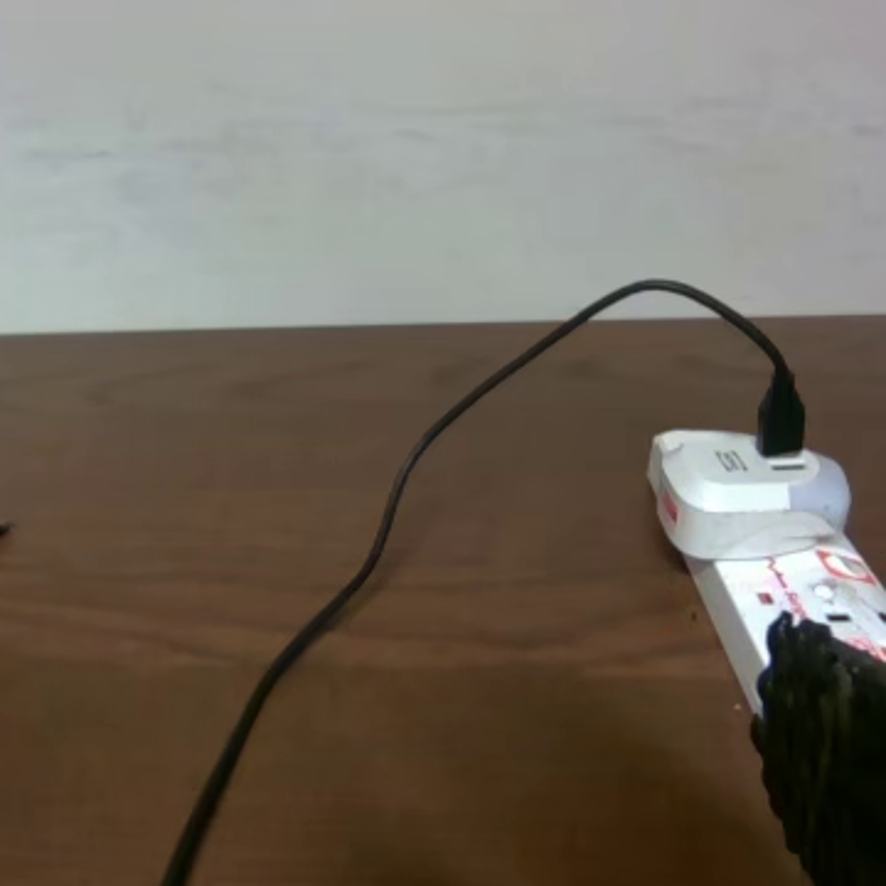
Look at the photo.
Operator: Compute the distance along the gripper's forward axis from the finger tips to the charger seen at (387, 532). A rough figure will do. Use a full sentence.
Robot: In the pointing direction, the distance still to close between the jaws and the charger seen at (387, 532) is 266 mm.
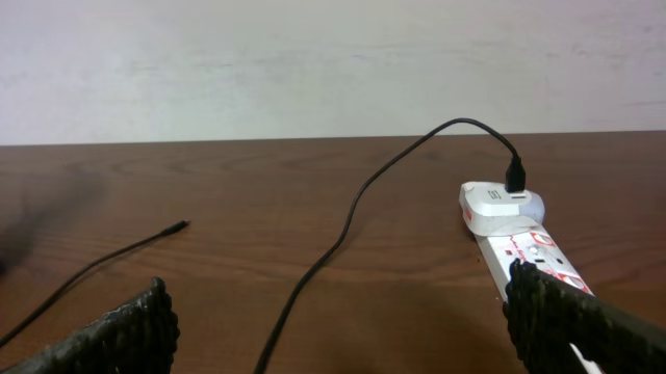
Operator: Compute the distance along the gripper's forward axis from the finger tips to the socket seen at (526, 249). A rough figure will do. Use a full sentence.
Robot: In the pointing direction, the distance still to close between the jaws and the socket seen at (526, 249) is 184 mm.
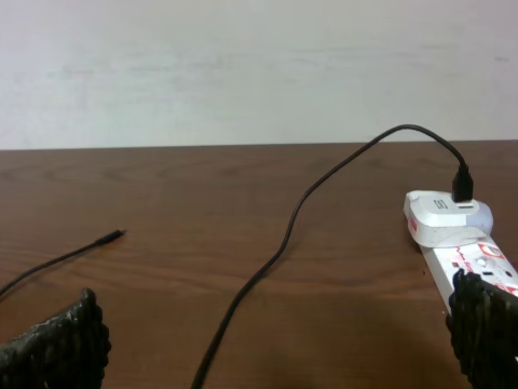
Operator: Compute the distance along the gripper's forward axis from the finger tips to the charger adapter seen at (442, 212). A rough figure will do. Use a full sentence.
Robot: In the pointing direction, the distance still to close between the jaws and the charger adapter seen at (442, 212) is 212 mm.
